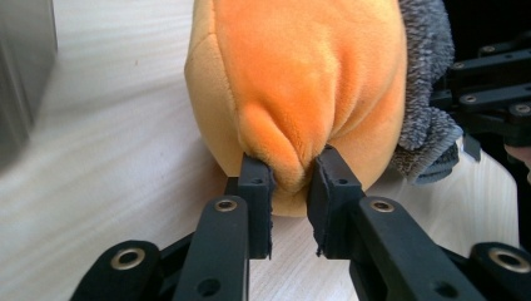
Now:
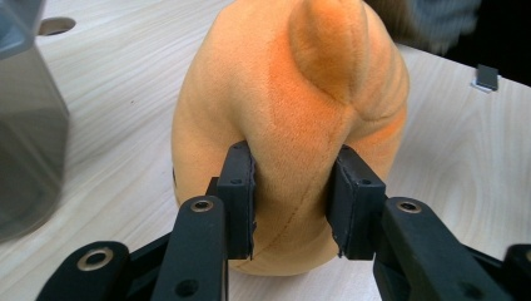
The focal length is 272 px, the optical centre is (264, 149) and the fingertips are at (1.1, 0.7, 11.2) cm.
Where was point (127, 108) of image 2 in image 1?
[129, 67]
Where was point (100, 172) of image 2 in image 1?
[83, 133]
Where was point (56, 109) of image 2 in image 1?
[48, 42]
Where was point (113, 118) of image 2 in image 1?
[110, 74]
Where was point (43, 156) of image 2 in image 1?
[24, 96]
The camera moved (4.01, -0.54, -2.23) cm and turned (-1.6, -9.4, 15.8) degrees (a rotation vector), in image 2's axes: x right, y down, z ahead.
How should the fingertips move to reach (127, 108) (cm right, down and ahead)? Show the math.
Match in image 1: (129, 67)
Lens distortion: small
With the camera's turn undone = (129, 67) rotated by (1.6, 9.4, -15.8) degrees = (163, 96)
Disparity in x = 163 - 127 = 36 px
Pixels from centre = 163 - 264 = -101 px
Depth = (focal length × move right - pixels from centre × move ahead) / disparity = (272 × 4.01 - (-101) × (-2.23)) / 36 = (1090.72 - 225.23) / 36 = 865.49 / 36 = 24.0 cm
Right of the camera = (x - centre x) × depth / focal length = (127 - 264) × 24.0 / 272 = -12.1 cm
Down from the camera = (y - centre y) × depth / focal length = (108 - 149) × 24.0 / 272 = -3.6 cm
Offset = (right, down, depth) - fingertips = (-12.1, -3.6, 24.0) - (1.1, 0.7, 11.2) = (-13.2, -4.3, 12.8) cm
If I closed now, would that point be between the fingertips? no
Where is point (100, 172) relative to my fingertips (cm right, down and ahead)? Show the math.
Match in image 1: (83, 133)
Lens distortion: small
With the camera's turn undone = (83, 133) rotated by (1.6, 9.4, -15.8) degrees = (142, 167)
Disparity in x = 142 - 100 = 42 px
Pixels from centre = 142 - 264 = -122 px
Depth = (focal length × move right - pixels from centre × move ahead) / disparity = (272 × 4.01 - (-122) × (-2.23)) / 42 = (1090.72 - 272.06) / 42 = 818.66 / 42 = 19.5 cm
Right of the camera = (x - centre x) × depth / focal length = (100 - 264) × 19.5 / 272 = -11.8 cm
Down from the camera = (y - centre y) × depth / focal length = (172 - 149) × 19.5 / 272 = 1.6 cm
Offset = (right, down, depth) - fingertips = (-11.8, 1.6, 19.5) - (1.1, 0.7, 11.2) = (-12.9, 0.9, 8.3) cm
If I closed now, would that point be between the fingertips? no
